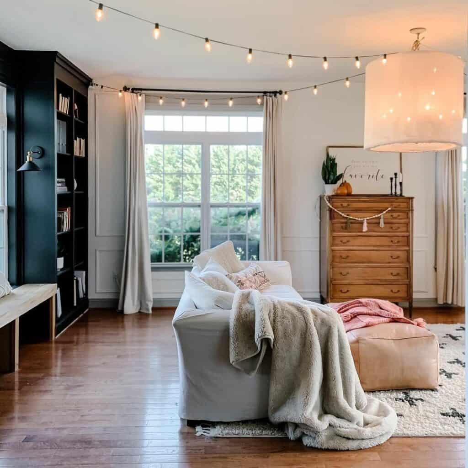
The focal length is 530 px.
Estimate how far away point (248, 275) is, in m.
4.832
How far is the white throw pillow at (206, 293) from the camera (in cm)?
328.7
